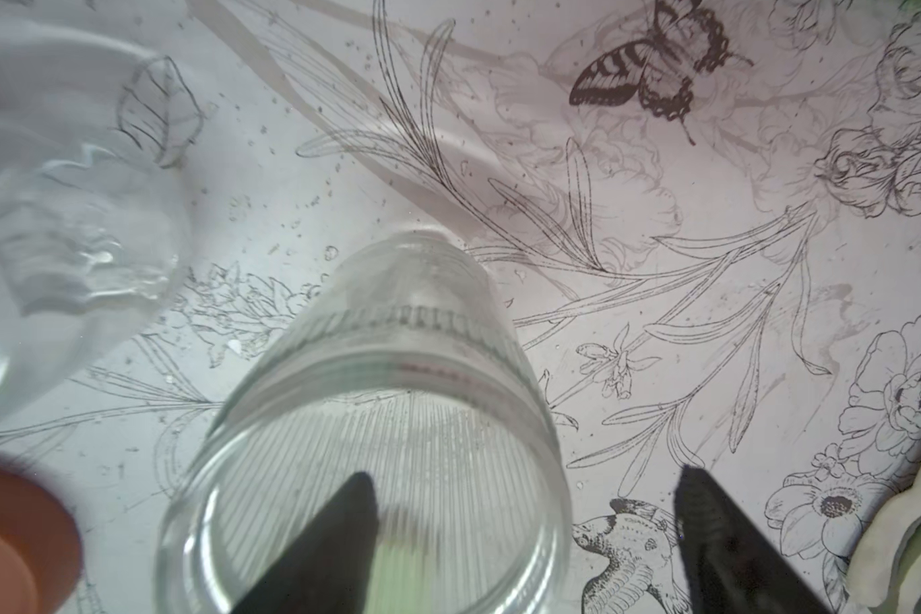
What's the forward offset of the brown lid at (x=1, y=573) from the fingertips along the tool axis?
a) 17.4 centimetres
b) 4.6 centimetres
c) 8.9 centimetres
b)
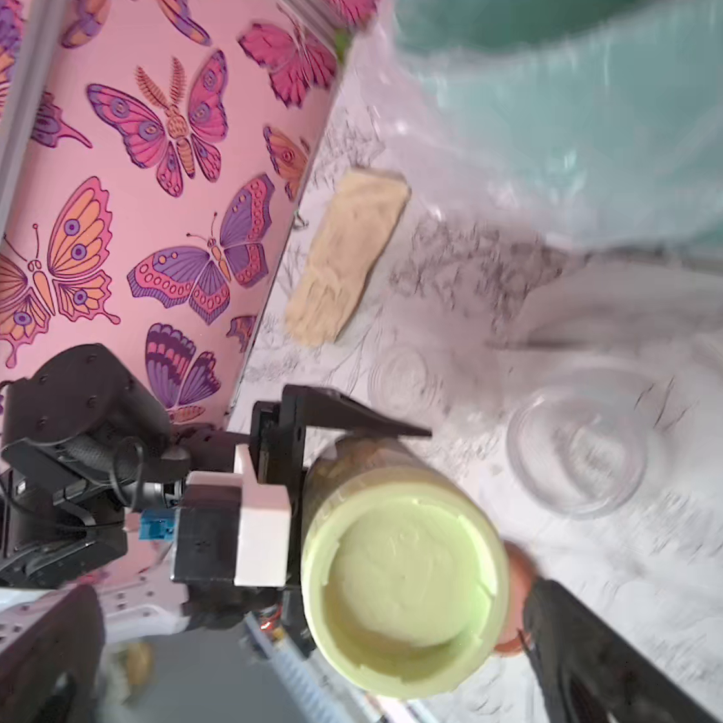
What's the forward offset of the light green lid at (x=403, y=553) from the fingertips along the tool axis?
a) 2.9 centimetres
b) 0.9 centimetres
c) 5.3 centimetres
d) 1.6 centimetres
c)
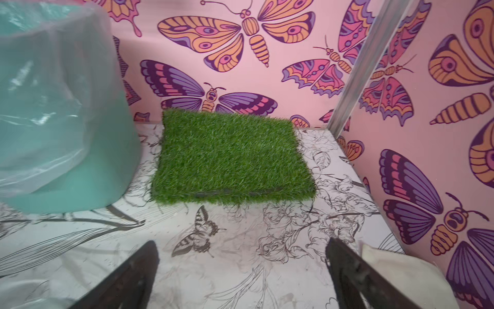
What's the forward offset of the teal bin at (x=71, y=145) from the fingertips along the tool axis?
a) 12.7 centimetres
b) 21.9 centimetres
a)
